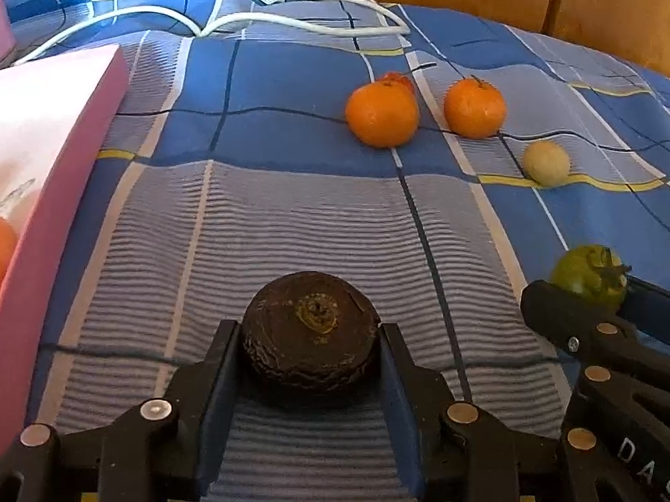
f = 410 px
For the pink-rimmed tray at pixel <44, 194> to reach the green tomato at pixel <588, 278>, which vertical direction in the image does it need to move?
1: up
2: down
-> 2
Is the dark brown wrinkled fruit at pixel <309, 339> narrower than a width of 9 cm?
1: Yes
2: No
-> 1
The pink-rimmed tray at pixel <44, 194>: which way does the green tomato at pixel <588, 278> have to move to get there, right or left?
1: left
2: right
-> 1
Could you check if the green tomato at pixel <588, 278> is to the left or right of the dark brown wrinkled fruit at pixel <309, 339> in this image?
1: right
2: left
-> 1
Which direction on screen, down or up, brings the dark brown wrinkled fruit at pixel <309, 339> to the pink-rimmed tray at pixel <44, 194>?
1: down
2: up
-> 2
